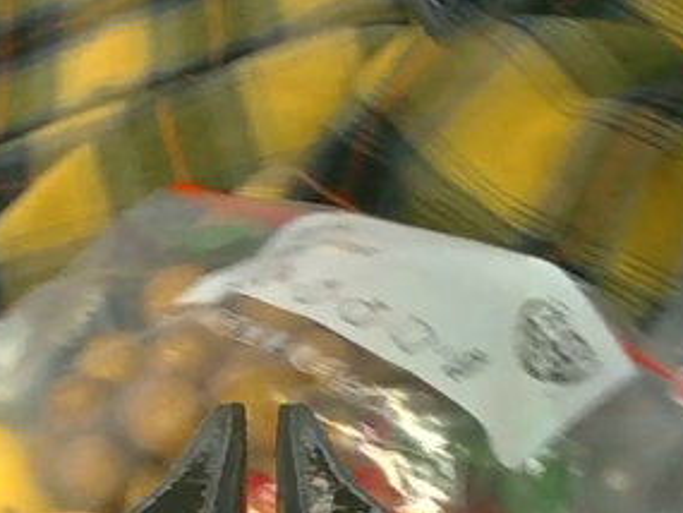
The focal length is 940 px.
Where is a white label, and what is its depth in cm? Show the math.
Pixel: (485, 322)
Edges: (274, 236), (603, 402)
Size in the image = √((603 − 274)² + (402 − 236)²) = 369 px
True size ≈ 10.6 cm
Distance from the camera = focal length × true size / size in the image = 940 × 10.6 / 369 = 27.0 cm
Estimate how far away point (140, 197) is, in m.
0.43
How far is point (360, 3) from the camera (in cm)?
46.1
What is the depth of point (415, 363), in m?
0.24
